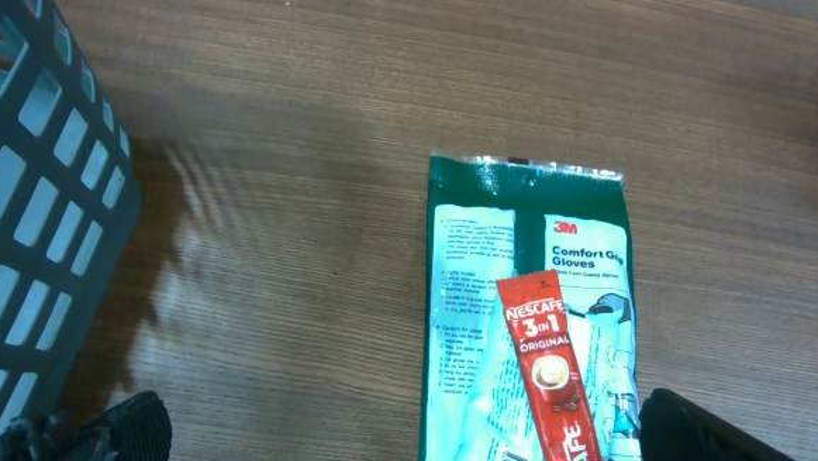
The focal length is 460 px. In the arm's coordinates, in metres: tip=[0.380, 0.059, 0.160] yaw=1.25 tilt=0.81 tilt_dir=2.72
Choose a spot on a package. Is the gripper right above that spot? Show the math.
Package: at (527, 217)
Going straight down, the gripper lands at: (376, 420)
Offset right in the image ≈ 0.092 m
Offset up in the image ≈ 0.122 m
Image right, in the arm's axes = (cos(yaw), sin(yaw)) = (cos(1.25), sin(1.25)) = (0.315, 0.949)
Image up, in the arm's axes = (-sin(yaw), cos(yaw)) = (-0.949, 0.315)
Move = offset right × image right + offset up × image up = 0.092 × (0.315, 0.949) + 0.122 × (-0.949, 0.315) = (-0.087, 0.126) m
New position = tip + move = (0.380, 0.059) + (-0.087, 0.126) = (0.293, 0.185) m
Length of the move = √((-0.087)² + 0.126²) = 0.153 m
Lined up (within 0.02 m)? 0.153 ≥ 0.02, so no
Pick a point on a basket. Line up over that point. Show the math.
Basket: at (48, 192)
Going straight down, the gripper lands at: (376, 420)
Offset right in the image ≈ -0.137 m
Offset up in the image ≈ 0.084 m
Image right, in the arm's axes = (cos(yaw), sin(yaw)) = (cos(1.25), sin(1.25)) = (0.315, 0.949)
Image up, in the arm's axes = (-sin(yaw), cos(yaw)) = (-0.949, 0.315)
Move = offset right × image right + offset up × image up = -0.137 × (0.315, 0.949) + 0.084 × (-0.949, 0.315) = (-0.123, -0.104) m
New position = tip + move = (0.380, 0.059) + (-0.123, -0.104) = (0.257, -0.045) m
Length of the move = √((-0.123)² + (-0.104)²) = 0.161 m
Lined up to begin with (within 0.02 m)? 0.161 ≥ 0.02, so no
